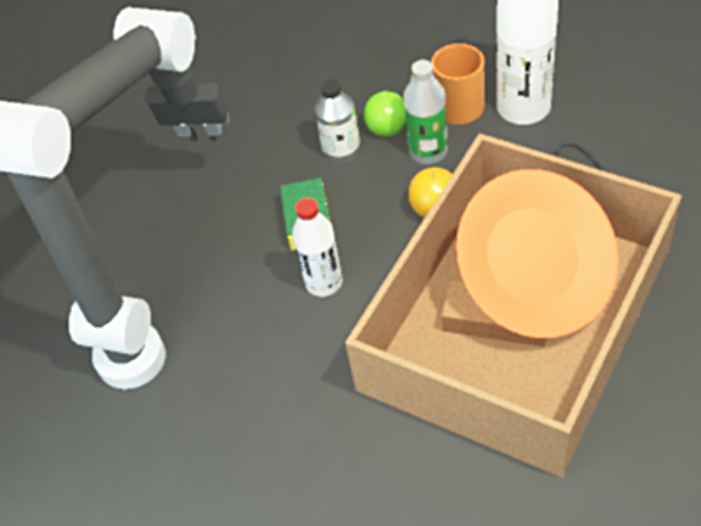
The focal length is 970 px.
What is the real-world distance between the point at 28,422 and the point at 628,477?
812 mm

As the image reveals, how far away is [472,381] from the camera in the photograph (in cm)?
130.4

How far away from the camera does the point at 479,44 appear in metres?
1.724

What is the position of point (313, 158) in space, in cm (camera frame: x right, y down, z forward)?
(-5.9, -17.1, 160.2)

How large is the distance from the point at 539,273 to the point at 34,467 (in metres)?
0.733

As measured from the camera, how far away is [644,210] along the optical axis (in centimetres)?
135.5

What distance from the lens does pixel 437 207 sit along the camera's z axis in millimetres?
1348

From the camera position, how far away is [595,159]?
59.79 inches

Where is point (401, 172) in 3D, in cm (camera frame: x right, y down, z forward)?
(8.2, -14.4, 156.0)

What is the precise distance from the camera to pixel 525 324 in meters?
1.288

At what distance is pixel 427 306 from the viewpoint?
1389 mm

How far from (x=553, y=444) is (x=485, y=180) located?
18.80 inches

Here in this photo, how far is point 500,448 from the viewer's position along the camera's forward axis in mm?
1231

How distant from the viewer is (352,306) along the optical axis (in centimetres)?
140.9

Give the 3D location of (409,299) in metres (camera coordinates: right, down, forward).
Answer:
(0.084, 0.052, 1.368)
